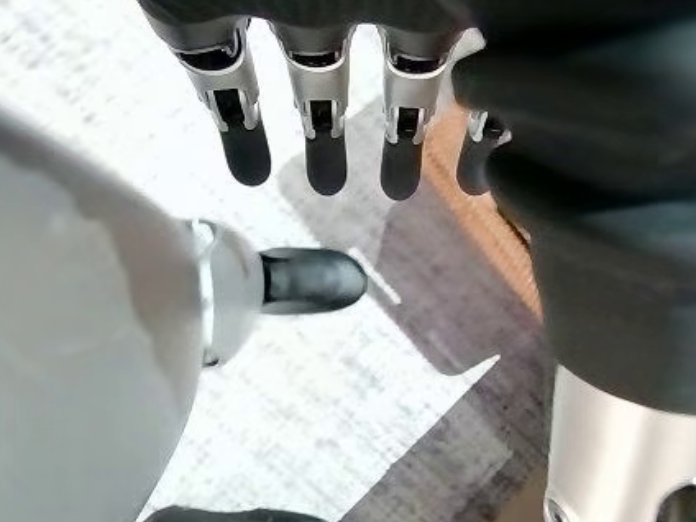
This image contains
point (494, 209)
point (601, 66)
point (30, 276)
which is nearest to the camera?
point (601, 66)

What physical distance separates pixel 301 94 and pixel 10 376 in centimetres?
11.0

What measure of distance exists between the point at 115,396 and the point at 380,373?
0.446 meters

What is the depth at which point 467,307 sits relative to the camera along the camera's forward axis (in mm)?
566

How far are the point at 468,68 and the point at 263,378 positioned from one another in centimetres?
49.6

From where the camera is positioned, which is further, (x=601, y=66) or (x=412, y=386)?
(x=412, y=386)

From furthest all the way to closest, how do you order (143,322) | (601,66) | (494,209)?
1. (494,209)
2. (143,322)
3. (601,66)

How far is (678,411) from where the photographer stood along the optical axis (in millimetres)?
62

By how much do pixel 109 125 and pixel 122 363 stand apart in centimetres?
46.6

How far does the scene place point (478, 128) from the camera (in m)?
0.154

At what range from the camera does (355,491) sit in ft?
1.738

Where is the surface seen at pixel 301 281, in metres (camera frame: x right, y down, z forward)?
(-0.046, 0.020, 0.499)

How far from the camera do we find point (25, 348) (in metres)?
0.091

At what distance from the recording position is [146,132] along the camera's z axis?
525mm

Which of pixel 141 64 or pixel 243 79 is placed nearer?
pixel 243 79

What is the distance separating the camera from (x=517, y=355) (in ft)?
1.876

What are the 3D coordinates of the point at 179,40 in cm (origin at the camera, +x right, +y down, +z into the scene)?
(-3.7, -4.9, 11.6)

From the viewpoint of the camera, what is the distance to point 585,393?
69mm

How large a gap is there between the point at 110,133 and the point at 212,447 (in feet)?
1.085

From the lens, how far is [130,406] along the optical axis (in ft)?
0.403

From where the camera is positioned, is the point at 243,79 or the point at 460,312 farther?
the point at 460,312

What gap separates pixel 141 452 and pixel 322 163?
0.363 feet

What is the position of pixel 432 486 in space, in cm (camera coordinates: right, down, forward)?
(9.3, 24.8, 54.4)
